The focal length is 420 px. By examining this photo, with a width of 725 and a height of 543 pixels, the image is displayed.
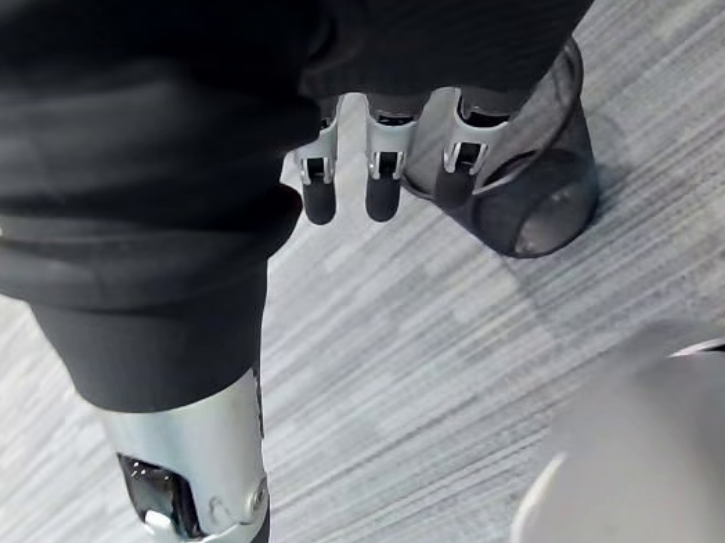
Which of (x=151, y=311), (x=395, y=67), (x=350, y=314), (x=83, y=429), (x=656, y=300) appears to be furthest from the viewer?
(x=83, y=429)

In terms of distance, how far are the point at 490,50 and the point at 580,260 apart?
0.62 meters

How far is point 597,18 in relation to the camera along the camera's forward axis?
0.74 m

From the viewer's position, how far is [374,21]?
0.189ft

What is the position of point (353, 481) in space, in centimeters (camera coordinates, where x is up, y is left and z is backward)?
(-35.5, 1.4, -68.5)

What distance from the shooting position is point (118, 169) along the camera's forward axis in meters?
0.04

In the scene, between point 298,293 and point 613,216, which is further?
point 298,293

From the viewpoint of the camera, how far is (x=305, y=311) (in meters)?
0.88

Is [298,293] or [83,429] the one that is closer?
[298,293]

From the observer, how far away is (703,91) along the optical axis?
0.61m

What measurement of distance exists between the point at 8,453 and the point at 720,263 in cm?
217.6

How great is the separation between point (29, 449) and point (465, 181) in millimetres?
1892

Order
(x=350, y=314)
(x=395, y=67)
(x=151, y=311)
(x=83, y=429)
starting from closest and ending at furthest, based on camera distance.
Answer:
(x=151, y=311)
(x=395, y=67)
(x=350, y=314)
(x=83, y=429)

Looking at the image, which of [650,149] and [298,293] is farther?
[298,293]

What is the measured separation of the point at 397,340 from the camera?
732mm

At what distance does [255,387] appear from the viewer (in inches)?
2.69

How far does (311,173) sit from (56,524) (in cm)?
155.0

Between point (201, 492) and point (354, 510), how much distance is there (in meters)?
0.70

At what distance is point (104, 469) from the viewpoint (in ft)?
3.58

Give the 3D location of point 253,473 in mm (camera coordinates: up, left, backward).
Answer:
(-38, 20, -74)

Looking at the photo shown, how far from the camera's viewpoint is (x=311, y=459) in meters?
0.74

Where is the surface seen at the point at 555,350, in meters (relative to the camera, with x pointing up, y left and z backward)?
(-0.110, -0.265, -0.599)
